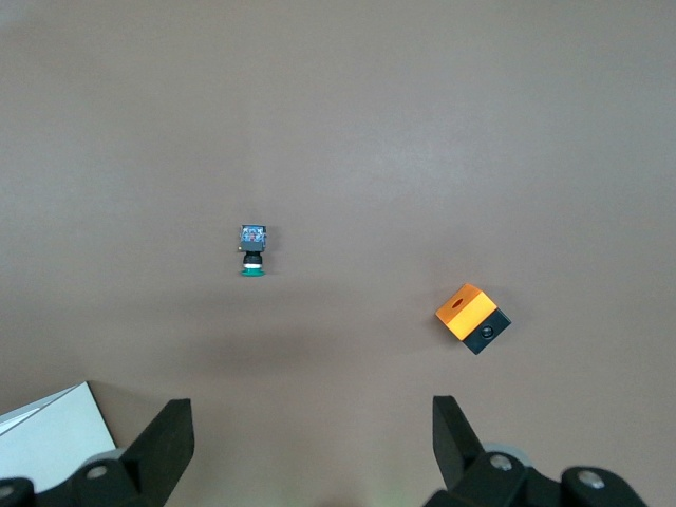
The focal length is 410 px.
**Question:** please estimate depth for the spot at pixel (533,123)
**Answer:** approx. 0.633 m

**Question:** How far is the spot at pixel (368,157) from me, looking through this camera?
**Answer:** approx. 0.640 m

**Question:** How far back from the lens is the spot at pixel (658,131)?
**Answer:** approx. 0.632 m

**Question:** Depth reading at the spot at pixel (474,26)?
**Answer:** approx. 0.618 m

**Question:** please estimate depth for the spot at pixel (598,414)
**Answer:** approx. 0.681 m

